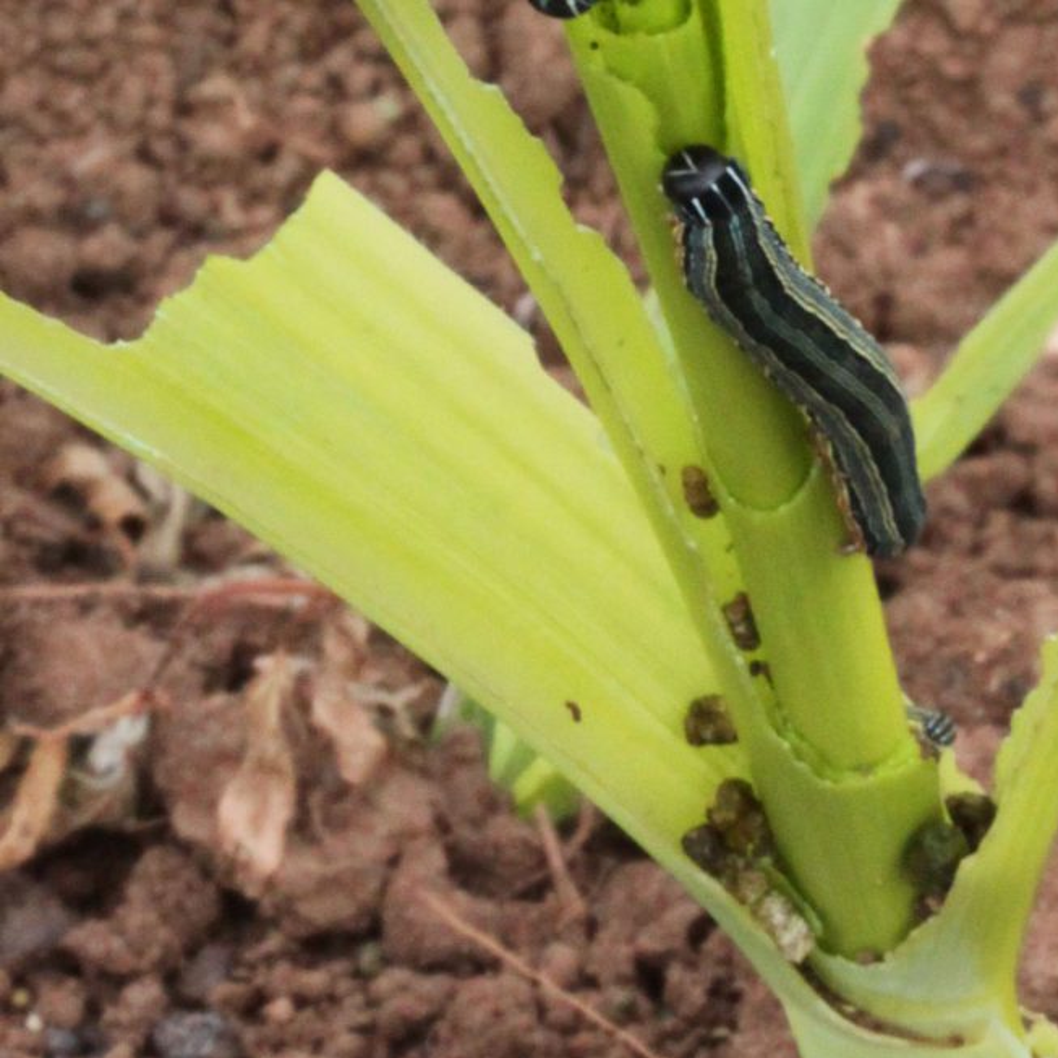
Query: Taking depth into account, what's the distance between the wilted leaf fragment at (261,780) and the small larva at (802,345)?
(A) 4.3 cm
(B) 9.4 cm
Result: B
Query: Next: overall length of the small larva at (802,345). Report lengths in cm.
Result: 2.6 cm.
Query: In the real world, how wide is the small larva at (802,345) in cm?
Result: 0.6 cm.
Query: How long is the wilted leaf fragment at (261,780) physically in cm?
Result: 2.0 cm.
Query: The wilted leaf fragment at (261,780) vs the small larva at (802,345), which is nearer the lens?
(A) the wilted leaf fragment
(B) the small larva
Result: B
